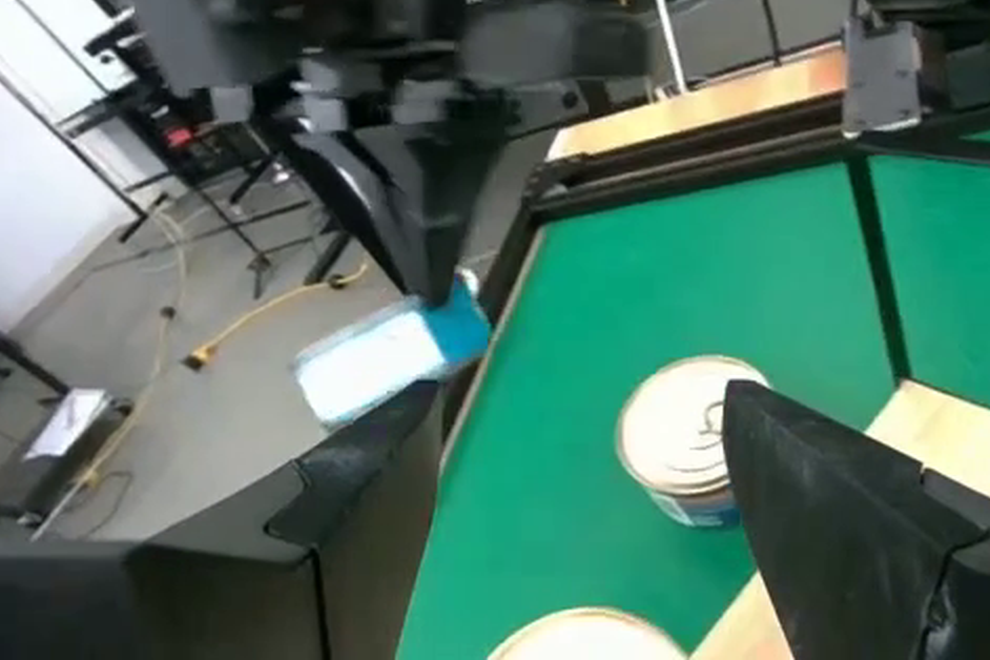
The silver-lidded tin seen at <669, 431> right of the gripper? Return a boolean. true
How much reach is still needed along the approach axis to get level with the silver-lidded tin seen at <669, 431>? Answer in inches. That'd be 8.2 inches.
